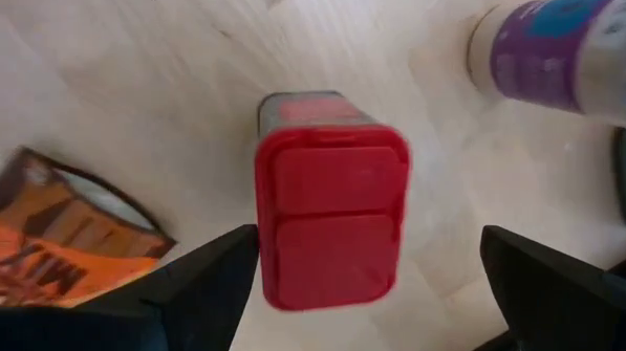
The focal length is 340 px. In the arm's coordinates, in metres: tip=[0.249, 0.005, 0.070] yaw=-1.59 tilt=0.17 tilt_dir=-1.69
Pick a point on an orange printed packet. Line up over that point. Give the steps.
Orange printed packet: at (63, 245)
Going straight down, the gripper lands at: (370, 234)
Offset right in the image ≈ -0.128 m
Offset up in the image ≈ -0.029 m
Image right, in the arm's axes = (cos(yaw), sin(yaw)) = (cos(-1.59), sin(-1.59)) = (-0.019, -1.000)
Image up, in the arm's axes = (-sin(yaw), cos(yaw)) = (1.000, -0.019)
Move = offset right × image right + offset up × image up = -0.128 × (-0.019, -1.000) + (-0.029) × (1.000, -0.019) = (-0.027, 0.129) m
Goal = tip + move = (0.249, 0.005) + (-0.027, 0.129) = (0.222, 0.134) m
Distance to move = √((-0.027)² + 0.129²) = 0.132 m
Lined up already (within 0.02 m)? 0.132 ≥ 0.02, so no
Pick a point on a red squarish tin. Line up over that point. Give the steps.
Red squarish tin: at (330, 215)
Going straight down, the gripper lands at: (370, 234)
Offset right in the image ≈ -0.013 m
Offset up in the image ≈ 0.009 m
Image right, in the arm's axes = (cos(yaw), sin(yaw)) = (cos(-1.59), sin(-1.59)) = (-0.019, -1.000)
Image up, in the arm's axes = (-sin(yaw), cos(yaw)) = (1.000, -0.019)
Move = offset right × image right + offset up × image up = -0.013 × (-0.019, -1.000) + 0.009 × (1.000, -0.019) = (0.009, 0.013) m
Goal = tip + move = (0.249, 0.005) + (0.009, 0.013) = (0.258, 0.018) m
Distance to move = √(0.009² + 0.013²) = 0.016 m
Lined up already (within 0.02 m)? 0.016 < 0.02, so yes
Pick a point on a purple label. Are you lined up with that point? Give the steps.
Purple label: at (573, 51)
Going straight down, the gripper lands at: (370, 234)
Offset right in the image ≈ 0.076 m
Offset up in the image ≈ 0.055 m
Image right, in the arm's axes = (cos(yaw), sin(yaw)) = (cos(-1.59), sin(-1.59)) = (-0.019, -1.000)
Image up, in the arm's axes = (-sin(yaw), cos(yaw)) = (1.000, -0.019)
Move = offset right × image right + offset up × image up = 0.076 × (-0.019, -1.000) + 0.055 × (1.000, -0.019) = (0.054, -0.077) m
Goal = tip + move = (0.249, 0.005) + (0.054, -0.077) = (0.303, -0.072) m
Distance to move = √(0.054² + (-0.077)²) = 0.094 m
Lined up (within 0.02 m)? 0.094 ≥ 0.02, so no
